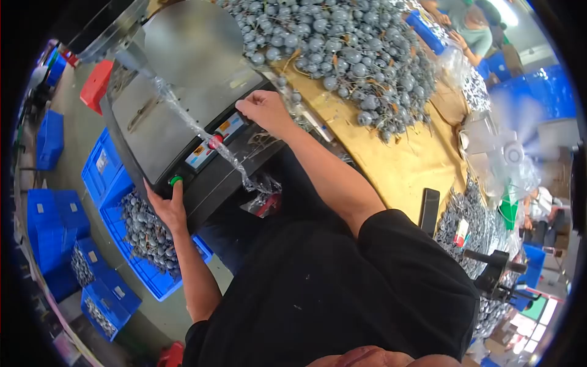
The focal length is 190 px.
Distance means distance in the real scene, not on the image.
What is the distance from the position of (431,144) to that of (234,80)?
0.593 m

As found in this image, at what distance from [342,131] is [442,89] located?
0.495m

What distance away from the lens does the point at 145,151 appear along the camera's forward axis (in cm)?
34.0

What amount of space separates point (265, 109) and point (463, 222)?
679 millimetres

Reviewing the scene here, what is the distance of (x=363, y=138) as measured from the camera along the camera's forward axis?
0.444 metres

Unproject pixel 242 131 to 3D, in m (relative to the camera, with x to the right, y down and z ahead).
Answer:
(-0.139, -0.148, 0.452)

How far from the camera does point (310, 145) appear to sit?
0.349 meters

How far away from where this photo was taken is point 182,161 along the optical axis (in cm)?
38.5

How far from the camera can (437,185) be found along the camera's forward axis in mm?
475

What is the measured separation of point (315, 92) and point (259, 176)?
0.600 m

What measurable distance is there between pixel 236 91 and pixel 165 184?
0.918 feet

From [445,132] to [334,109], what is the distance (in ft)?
1.420

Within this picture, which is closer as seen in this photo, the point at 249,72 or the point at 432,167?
the point at 249,72

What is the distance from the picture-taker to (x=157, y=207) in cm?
37.1

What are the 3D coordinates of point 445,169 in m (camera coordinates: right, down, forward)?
(0.491, -0.066, 0.477)

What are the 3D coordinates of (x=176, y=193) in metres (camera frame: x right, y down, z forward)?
(-0.282, 0.009, 0.377)

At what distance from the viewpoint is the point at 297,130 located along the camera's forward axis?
351mm

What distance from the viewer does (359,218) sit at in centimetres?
34.6

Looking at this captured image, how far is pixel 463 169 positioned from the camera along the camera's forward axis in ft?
1.650
